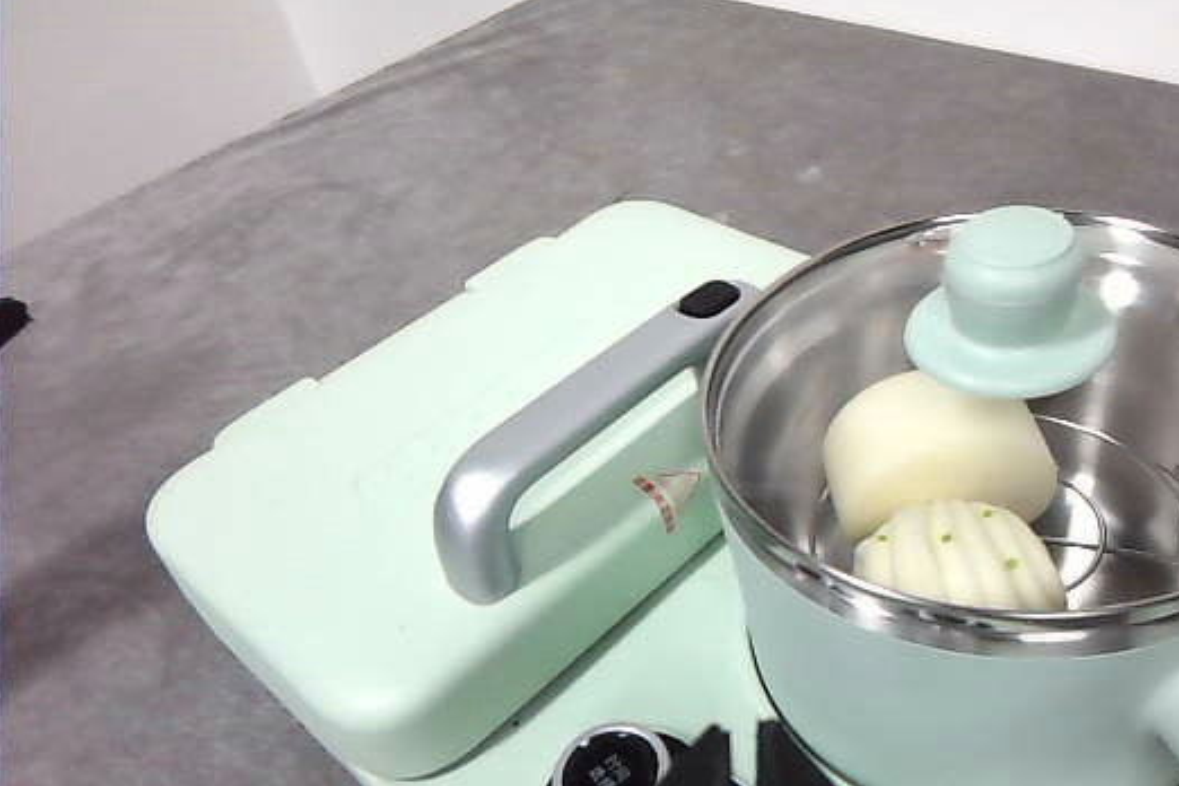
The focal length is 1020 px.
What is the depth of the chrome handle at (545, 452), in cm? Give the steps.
Real size ≈ 11.1 cm
Edges: (445, 574), (665, 307)
Size in the image = √((665 − 445)² + (574 − 307)²) = 346 px
Depth = focal length × real size / size in the image = 1020 × 11.1 / 346 = 32.7 cm
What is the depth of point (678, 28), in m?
0.83
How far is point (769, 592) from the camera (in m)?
0.25
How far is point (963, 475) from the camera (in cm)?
28.0
